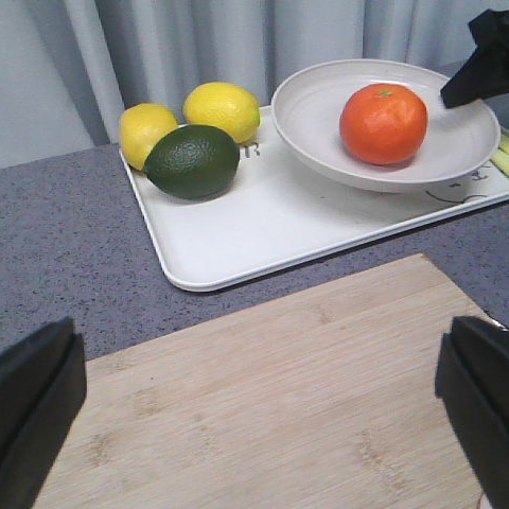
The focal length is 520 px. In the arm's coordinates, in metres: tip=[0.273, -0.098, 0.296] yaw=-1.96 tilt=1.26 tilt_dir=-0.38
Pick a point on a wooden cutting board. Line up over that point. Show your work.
Wooden cutting board: pixel (294, 400)
Spot straight below the gripper: below the image
Offset right in the image ≈ 0.022 m
Offset up in the image ≈ 0.104 m
Image right, in the arm's axes = (cos(yaw), sin(yaw)) = (cos(-1.96), sin(-1.96)) = (-0.379, -0.925)
Image up, in the arm's axes = (-sin(yaw), cos(yaw)) = (0.925, -0.379)
Move = offset right × image right + offset up × image up = 0.022 × (-0.379, -0.925) + 0.104 × (0.925, -0.379) = (0.088, -0.060) m
Goal = tip + move = (0.273, -0.098) + (0.088, -0.060) = (0.361, -0.158) m
Distance to move = √(0.088² + (-0.060)²) = 0.107 m
Lined up before the move (within 0.02 m)? 0.107 ≥ 0.02, so no
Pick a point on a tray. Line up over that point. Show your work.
Tray: pixel (284, 216)
Spot straight below the gripper: below the image
Offset right in the image ≈ 0.025 m
Offset up in the image ≈ 0.295 m
Image right, in the arm's axes = (cos(yaw), sin(yaw)) = (cos(-1.96), sin(-1.96)) = (-0.379, -0.925)
Image up, in the arm's axes = (-sin(yaw), cos(yaw)) = (0.925, -0.379)
Move = offset right × image right + offset up × image up = 0.025 × (-0.379, -0.925) + 0.295 × (0.925, -0.379) = (0.263, -0.135) m
Goal = tip + move = (0.273, -0.098) + (0.263, -0.135) = (0.536, -0.233) m
Distance to move = √(0.263² + (-0.135)²) = 0.296 m
Lined up before the move (within 0.02 m)? 0.296 ≥ 0.02, so no
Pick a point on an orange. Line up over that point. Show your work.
Orange: pixel (383, 119)
Spot straight below the gripper: below the image
Offset right in the image ≈ 0.104 m
Offset up in the image ≈ 0.327 m
Image right, in the arm's axes = (cos(yaw), sin(yaw)) = (cos(-1.96), sin(-1.96)) = (-0.379, -0.925)
Image up, in the arm's axes = (-sin(yaw), cos(yaw)) = (0.925, -0.379)
Move = offset right × image right + offset up × image up = 0.104 × (-0.379, -0.925) + 0.327 × (0.925, -0.379) = (0.263, -0.220) m
Goal = tip + move = (0.273, -0.098) + (0.263, -0.220) = (0.536, -0.318) m
Distance to move = √(0.263² + (-0.220)²) = 0.343 m
Lined up before the move (within 0.02 m)? 0.343 ≥ 0.02, so no
